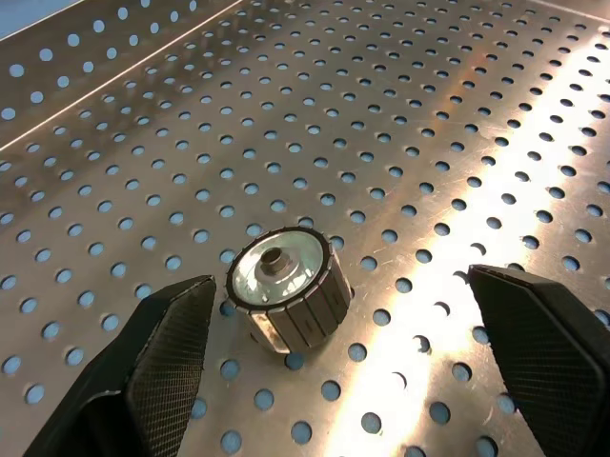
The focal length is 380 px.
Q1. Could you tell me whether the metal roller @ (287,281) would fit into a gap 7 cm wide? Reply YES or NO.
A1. YES.

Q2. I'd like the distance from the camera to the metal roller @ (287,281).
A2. 11.5 cm.

